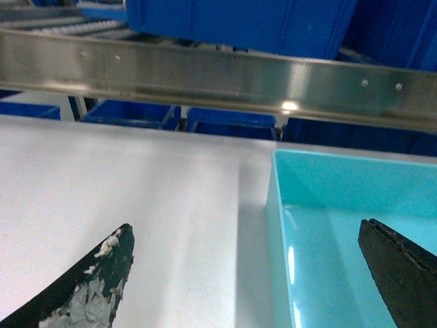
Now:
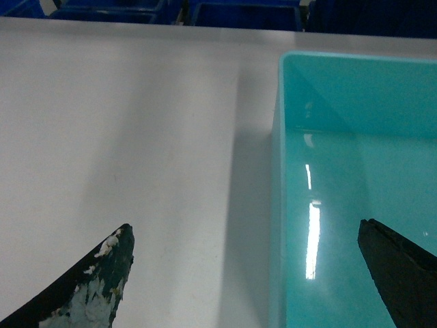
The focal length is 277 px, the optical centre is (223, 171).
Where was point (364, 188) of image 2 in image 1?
[337, 246]
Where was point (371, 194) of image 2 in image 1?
[343, 250]
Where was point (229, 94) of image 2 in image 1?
[233, 179]
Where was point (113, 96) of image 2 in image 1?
[144, 177]
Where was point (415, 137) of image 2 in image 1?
[369, 212]
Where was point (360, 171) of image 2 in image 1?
[333, 234]
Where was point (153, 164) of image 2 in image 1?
[177, 225]
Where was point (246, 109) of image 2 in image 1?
[246, 190]
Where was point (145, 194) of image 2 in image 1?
[171, 246]
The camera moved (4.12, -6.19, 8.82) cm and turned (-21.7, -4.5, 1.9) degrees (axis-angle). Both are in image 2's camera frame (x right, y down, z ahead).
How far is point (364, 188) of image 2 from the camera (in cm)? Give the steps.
Match in image 1: (337, 246)
Lens distortion: small
With the camera's turn undone = (337, 246) rotated by (21.7, 4.5, -1.9) degrees = (361, 136)
Parallax in y = 136 - 188 = -52 px
Pixels from centre = 136 - 171 = -35 px
Depth = (focal length * move down - pixels from centre * move ahead) / parallax = (277 * (-6.19) - (-35) * 8.82) / (-52) = (-1714.63 - (-308.7)) / (-52) = -1405.93 / (-52) = 27.0 cm
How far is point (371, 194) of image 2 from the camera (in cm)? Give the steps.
Match in image 1: (343, 250)
Lens distortion: small
With the camera's turn undone = (343, 250) rotated by (21.7, 4.5, -1.9) degrees = (366, 139)
Parallax in y = 139 - 194 = -55 px
Pixels from centre = 139 - 171 = -32 px
Depth = (focal length * move down - pixels from centre * move ahead) / parallax = (277 * (-6.19) - (-32) * 8.82) / (-55) = (-1714.63 - (-282.24)) / (-55) = -1432.39 / (-55) = 26.0 cm
